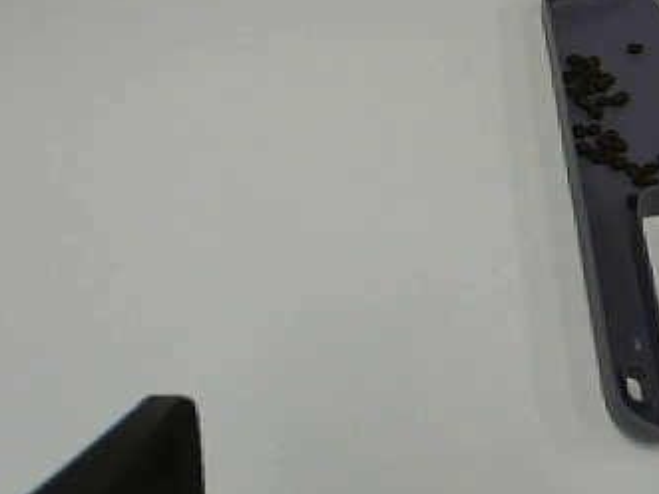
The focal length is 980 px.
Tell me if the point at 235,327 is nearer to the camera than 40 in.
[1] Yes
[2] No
[1]
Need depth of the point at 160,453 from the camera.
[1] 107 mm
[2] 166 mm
[1]
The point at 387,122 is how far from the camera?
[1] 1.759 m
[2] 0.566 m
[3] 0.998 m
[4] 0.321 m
[2]
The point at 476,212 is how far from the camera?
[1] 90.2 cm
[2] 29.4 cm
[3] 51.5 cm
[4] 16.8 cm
[3]
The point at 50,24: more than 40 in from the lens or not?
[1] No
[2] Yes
[1]
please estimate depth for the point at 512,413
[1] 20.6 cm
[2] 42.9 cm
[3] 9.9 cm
[2]
